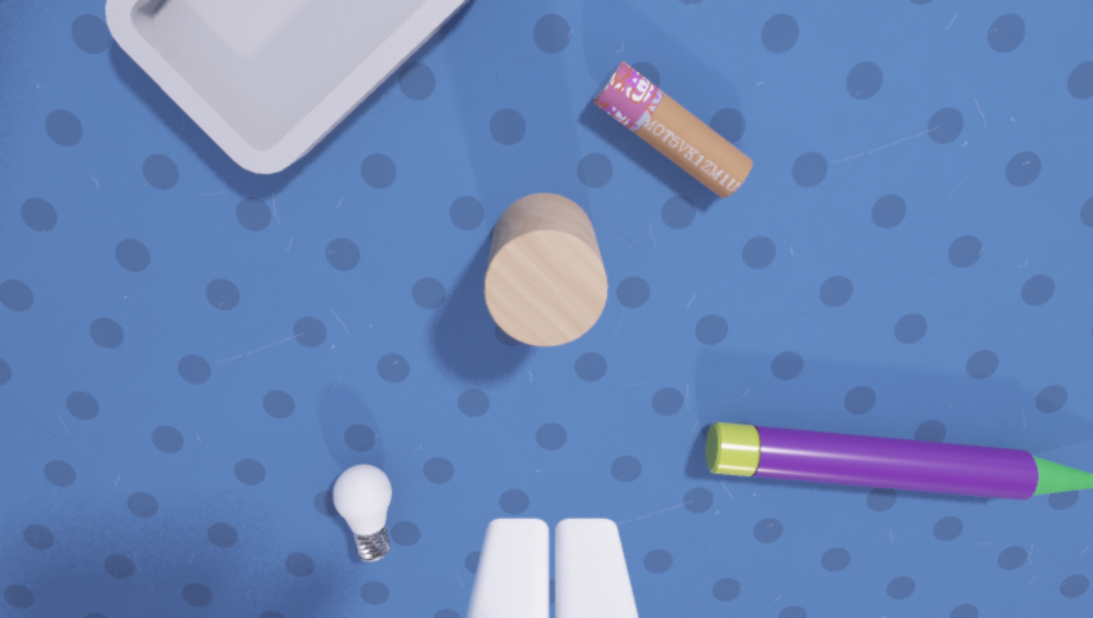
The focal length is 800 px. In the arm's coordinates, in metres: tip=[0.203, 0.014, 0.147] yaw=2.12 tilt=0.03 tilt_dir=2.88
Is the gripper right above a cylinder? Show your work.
Cylinder: pixel (544, 272)
Spot straight below the gripper: (543, 293)
Offset right in the picture ≈ 0.000 m
Offset up in the picture ≈ 0.006 m
Picture right, in the arm's axes = (cos(yaw), sin(yaw)) = (cos(2.12), sin(2.12)) = (-0.522, 0.853)
Picture up, in the arm's axes = (-sin(yaw), cos(yaw)) = (-0.853, -0.522)
Move = offset right × picture right + offset up × picture up = 0.000 × (-0.522, 0.853) + 0.006 × (-0.853, -0.522) = (-0.005, -0.003) m
New position = tip + move = (0.203, 0.014) + (-0.005, -0.003) = (0.198, 0.011) m
Distance to move = √((-0.005)² + (-0.003)²) = 0.006 m
Lined up (within 0.02 m)? 0.006 < 0.02, so yes
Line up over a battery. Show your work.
Battery: pixel (673, 130)
Spot straight below the gripper: (543, 293)
Offset right in the picture ≈ 0.039 m
Offset up in the picture ≈ 0.038 m
Picture right, in the arm's axes = (cos(yaw), sin(yaw)) = (cos(2.12), sin(2.12)) = (-0.522, 0.853)
Picture up, in the arm's axes = (-sin(yaw), cos(yaw)) = (-0.853, -0.522)
Move = offset right × picture right + offset up × picture up = 0.039 × (-0.522, 0.853) + 0.038 × (-0.853, -0.522) = (-0.053, 0.013) m
New position = tip + move = (0.203, 0.014) + (-0.053, 0.013) = (0.150, 0.027) m
Distance to move = √((-0.053)² + 0.013²) = 0.055 m
Lined up before moving (within 0.02 m)? 0.055 ≥ 0.02, so no
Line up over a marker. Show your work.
Marker: pixel (886, 462)
Spot straight below the gripper: (543, 293)
Offset right in the picture ≈ 0.115 m
Offset up in the picture ≈ -0.072 m
Picture right, in the arm's axes = (cos(yaw), sin(yaw)) = (cos(2.12), sin(2.12)) = (-0.522, 0.853)
Picture up, in the arm's axes = (-sin(yaw), cos(yaw)) = (-0.853, -0.522)
Move = offset right × picture right + offset up × picture up = 0.115 × (-0.522, 0.853) + (-0.072) × (-0.853, -0.522) = (0.001, 0.136) m
New position = tip + move = (0.203, 0.014) + (0.001, 0.136) = (0.204, 0.150) m
Distance to move = √(0.001² + 0.136²) = 0.136 m
Lined up before moving (within 0.02 m)? 0.136 ≥ 0.02, so no
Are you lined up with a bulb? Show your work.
Bulb: pixel (365, 509)
Spot straight below the gripper: (543, 293)
Offset right in the picture ≈ -0.060 m
Offset up in the picture ≈ -0.086 m
Picture right, in the arm's axes = (cos(yaw), sin(yaw)) = (cos(2.12), sin(2.12)) = (-0.522, 0.853)
Picture up, in the arm's axes = (-sin(yaw), cos(yaw)) = (-0.853, -0.522)
Move = offset right × picture right + offset up × picture up = -0.060 × (-0.522, 0.853) + (-0.086) × (-0.853, -0.522) = (0.105, -0.006) m
New position = tip + move = (0.203, 0.014) + (0.105, -0.006) = (0.308, 0.008) m
Distance to move = √(0.105² + (-0.006)²) = 0.105 m
Lined up (within 0.02 m)? 0.105 ≥ 0.02, so no
